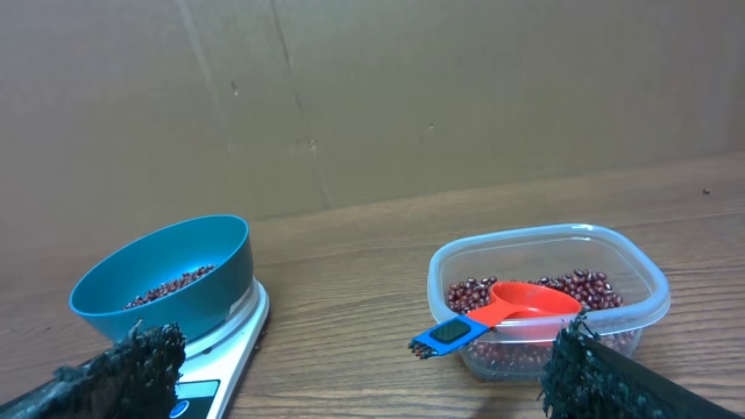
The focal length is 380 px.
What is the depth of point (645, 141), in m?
0.552
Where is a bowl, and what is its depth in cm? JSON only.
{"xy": [205, 240], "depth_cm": 44.5}
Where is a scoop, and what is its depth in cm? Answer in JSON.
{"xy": [524, 300], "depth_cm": 28.2}
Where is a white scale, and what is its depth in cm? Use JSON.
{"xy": [218, 354], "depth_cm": 34.8}
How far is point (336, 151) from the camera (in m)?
0.616
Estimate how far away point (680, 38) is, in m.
0.492
